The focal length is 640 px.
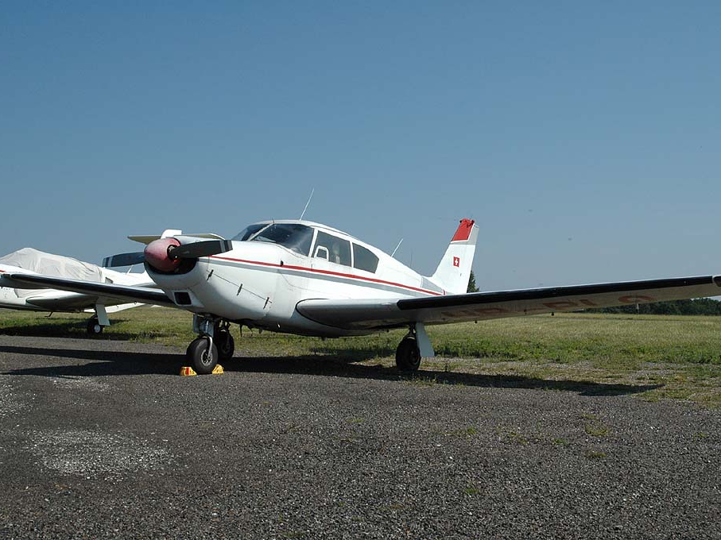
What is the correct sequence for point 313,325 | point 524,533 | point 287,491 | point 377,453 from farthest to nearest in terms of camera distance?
1. point 313,325
2. point 377,453
3. point 287,491
4. point 524,533

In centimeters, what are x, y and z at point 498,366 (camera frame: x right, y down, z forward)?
(263, 184, 1224)

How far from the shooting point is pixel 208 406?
21.7ft

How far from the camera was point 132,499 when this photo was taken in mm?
3520

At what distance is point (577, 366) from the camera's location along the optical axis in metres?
12.3

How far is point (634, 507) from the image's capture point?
3.46 m

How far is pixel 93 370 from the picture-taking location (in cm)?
979

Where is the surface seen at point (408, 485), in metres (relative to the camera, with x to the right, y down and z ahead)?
(0.28, 1.29, 3.85)

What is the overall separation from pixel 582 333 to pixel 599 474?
19.7m

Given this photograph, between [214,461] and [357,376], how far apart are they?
598 cm

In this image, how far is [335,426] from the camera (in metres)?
5.67

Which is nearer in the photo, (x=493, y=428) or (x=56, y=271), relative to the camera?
(x=493, y=428)

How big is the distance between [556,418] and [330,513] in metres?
3.52

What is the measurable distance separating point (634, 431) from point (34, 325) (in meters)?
22.5

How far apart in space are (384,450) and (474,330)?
1956 centimetres

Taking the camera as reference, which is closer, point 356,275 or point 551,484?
point 551,484

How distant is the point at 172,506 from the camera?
11.2ft

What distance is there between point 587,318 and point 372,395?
36233 millimetres

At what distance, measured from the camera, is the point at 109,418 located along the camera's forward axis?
19.3 feet

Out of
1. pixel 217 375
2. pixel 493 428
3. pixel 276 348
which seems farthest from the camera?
pixel 276 348

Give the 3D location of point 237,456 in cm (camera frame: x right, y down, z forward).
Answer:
(-87, 131, 454)

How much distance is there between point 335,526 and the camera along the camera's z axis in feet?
10.4

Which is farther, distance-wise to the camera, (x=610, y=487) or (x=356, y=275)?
(x=356, y=275)
